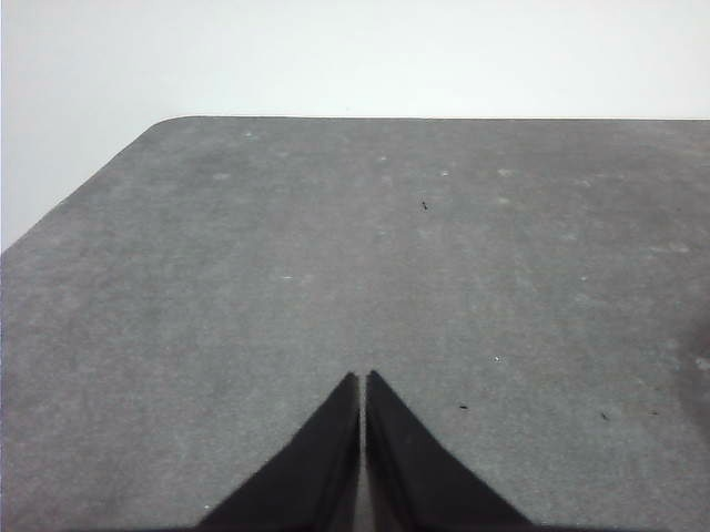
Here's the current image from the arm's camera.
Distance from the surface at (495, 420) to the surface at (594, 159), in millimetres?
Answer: 424 mm.
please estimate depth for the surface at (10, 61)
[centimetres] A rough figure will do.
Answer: 65 cm.
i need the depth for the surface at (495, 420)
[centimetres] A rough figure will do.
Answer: 26 cm.
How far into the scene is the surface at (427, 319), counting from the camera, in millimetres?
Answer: 331 mm.
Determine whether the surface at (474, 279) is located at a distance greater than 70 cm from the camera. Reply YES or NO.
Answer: NO.
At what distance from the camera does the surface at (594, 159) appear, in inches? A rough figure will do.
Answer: 23 in.
